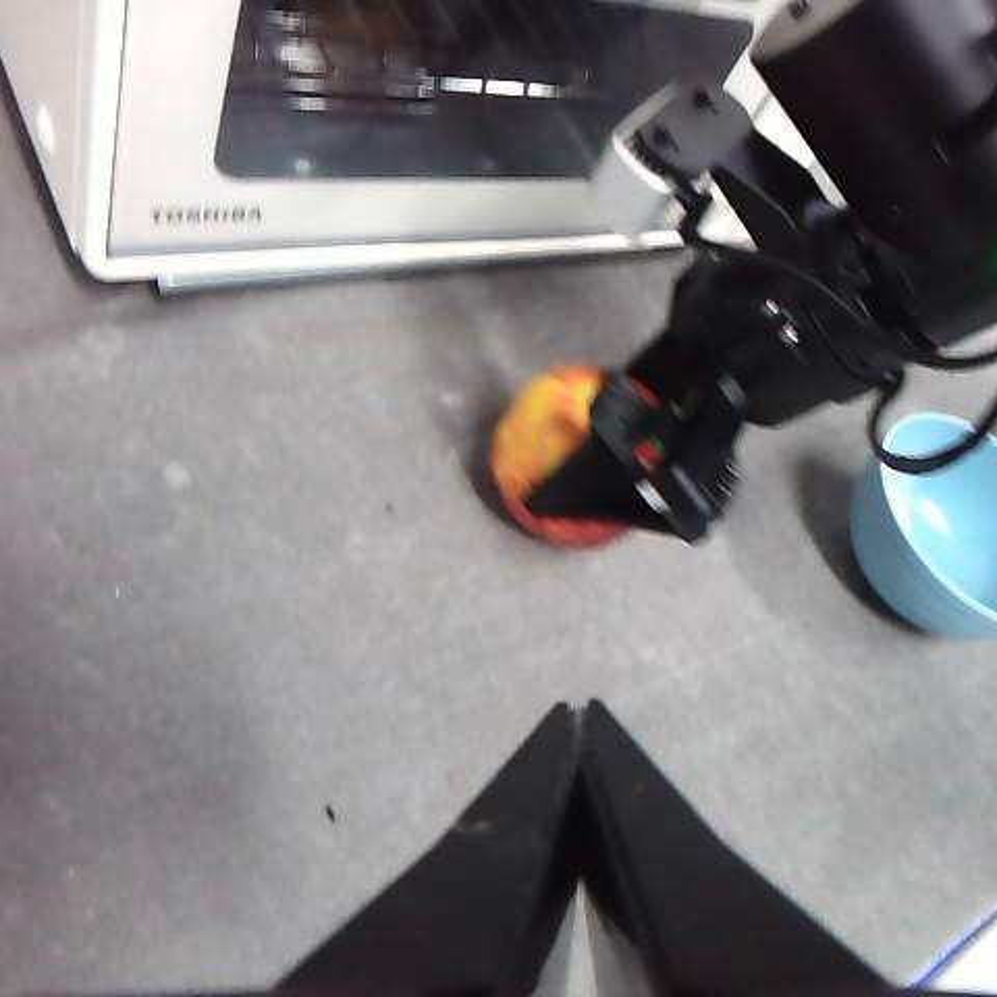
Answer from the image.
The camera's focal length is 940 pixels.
Q: Would the tool's pointing direction hit within 0.6 inches of the apple? Reply YES or NO.
A: NO
Q: In the direction the fingers point, how far is the apple ahead of the jaws?
A: 10.0 inches
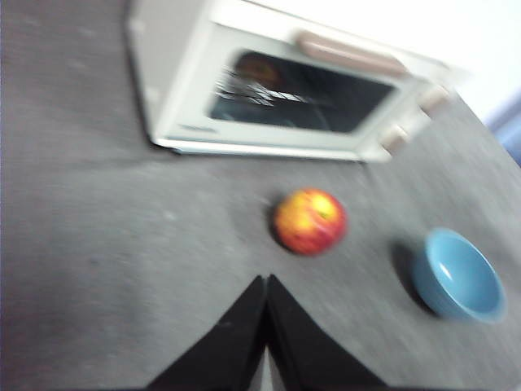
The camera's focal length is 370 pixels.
Q: In the direction the fingers point, how far is the red apple ahead of the jaws?
A: 9.9 inches
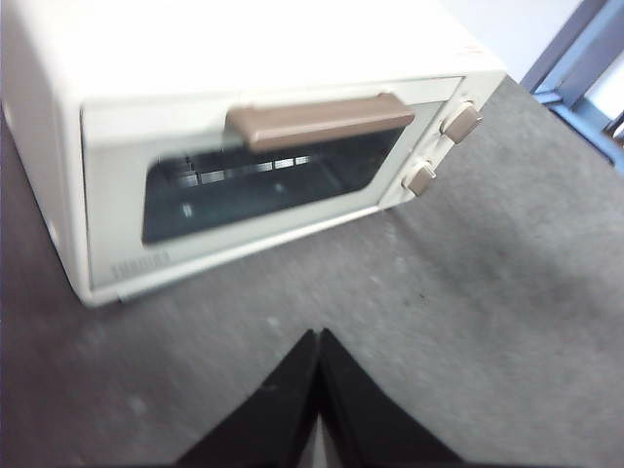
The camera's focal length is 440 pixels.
Q: In the direction the fingers point, how far is the oven ahead of the jaws?
A: 5.5 inches
